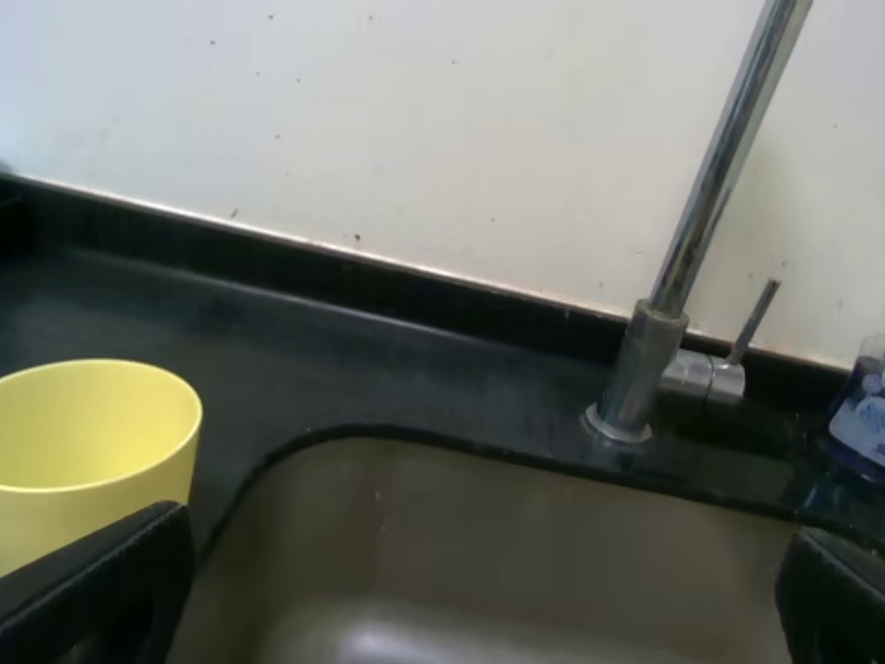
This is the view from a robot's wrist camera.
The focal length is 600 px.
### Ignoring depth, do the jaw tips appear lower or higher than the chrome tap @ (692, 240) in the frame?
Lower

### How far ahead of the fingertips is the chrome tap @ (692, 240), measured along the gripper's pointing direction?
29.9 centimeters

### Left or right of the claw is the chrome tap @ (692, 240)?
Right

